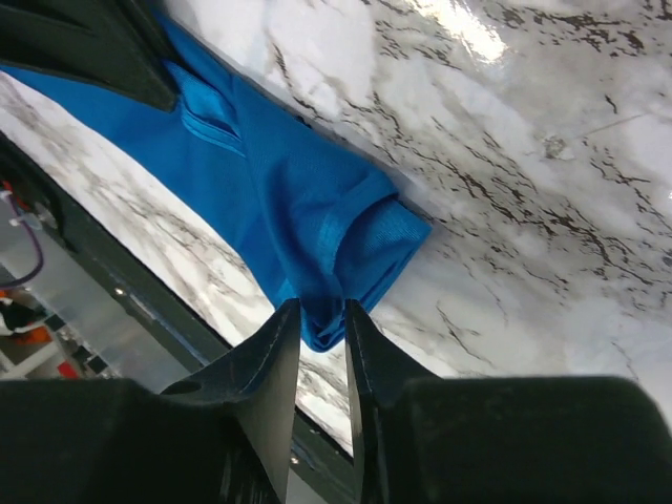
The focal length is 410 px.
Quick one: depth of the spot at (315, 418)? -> About 12.4 in from the camera.
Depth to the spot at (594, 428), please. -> Looks like 1.2 in.
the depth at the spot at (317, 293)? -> Roughly 5.7 in.
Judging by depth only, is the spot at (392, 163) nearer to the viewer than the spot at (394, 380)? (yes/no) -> no
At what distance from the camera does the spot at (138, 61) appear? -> 5.9 in from the camera.
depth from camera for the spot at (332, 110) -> The camera is 5.5 in from the spot at (332, 110).
